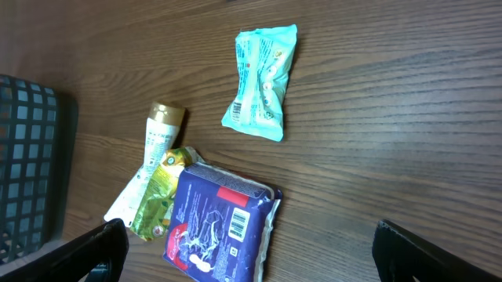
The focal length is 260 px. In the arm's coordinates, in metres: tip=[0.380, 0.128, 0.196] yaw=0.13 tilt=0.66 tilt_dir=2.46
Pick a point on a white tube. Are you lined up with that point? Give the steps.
White tube: pixel (165, 120)
Spot straight below the gripper: (339, 178)
Error right in the image ~ -0.225 m
Error up in the image ~ 0.070 m
Image right, in the arm's axes = (cos(yaw), sin(yaw)) = (cos(0.13), sin(0.13)) = (0.992, 0.130)
Image up, in the arm's axes = (-sin(yaw), cos(yaw)) = (-0.130, 0.992)
Move = error right * image right + error up * image up = -0.225 * (0.992, 0.130) + 0.070 * (-0.130, 0.992) = (-0.232, 0.040) m
Target = tip + move = (0.380, 0.128) + (-0.232, 0.040) = (0.148, 0.168) m
Length of the move = sqrt((-0.232)**2 + 0.040**2) = 0.235 m
Lined up (within 0.02 m)? 0.235 >= 0.02, so no
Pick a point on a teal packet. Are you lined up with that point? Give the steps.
Teal packet: pixel (263, 44)
Spot straight below the gripper: (339, 178)
Error right in the image ~ -0.076 m
Error up in the image ~ 0.151 m
Image right, in the arm's axes = (cos(yaw), sin(yaw)) = (cos(0.13), sin(0.13)) = (0.992, 0.130)
Image up, in the arm's axes = (-sin(yaw), cos(yaw)) = (-0.130, 0.992)
Move = error right * image right + error up * image up = -0.076 * (0.992, 0.130) + 0.151 * (-0.130, 0.992) = (-0.095, 0.140) m
Target = tip + move = (0.380, 0.128) + (-0.095, 0.140) = (0.285, 0.268) m
Length of the move = sqrt((-0.095)**2 + 0.140**2) = 0.169 m
Lined up (within 0.02 m)? 0.169 >= 0.02, so no
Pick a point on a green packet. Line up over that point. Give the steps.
Green packet: pixel (152, 218)
Spot straight below the gripper: (339, 178)
Error right in the image ~ -0.232 m
Error up in the image ~ -0.065 m
Image right, in the arm's axes = (cos(yaw), sin(yaw)) = (cos(0.13), sin(0.13)) = (0.992, 0.130)
Image up, in the arm's axes = (-sin(yaw), cos(yaw)) = (-0.130, 0.992)
Move = error right * image right + error up * image up = -0.232 * (0.992, 0.130) + (-0.065) * (-0.130, 0.992) = (-0.222, -0.095) m
Target = tip + move = (0.380, 0.128) + (-0.222, -0.095) = (0.158, 0.033) m
Length of the move = sqrt((-0.222)**2 + (-0.095)**2) = 0.241 m
Lined up before moving (within 0.02 m)? 0.241 >= 0.02, so no
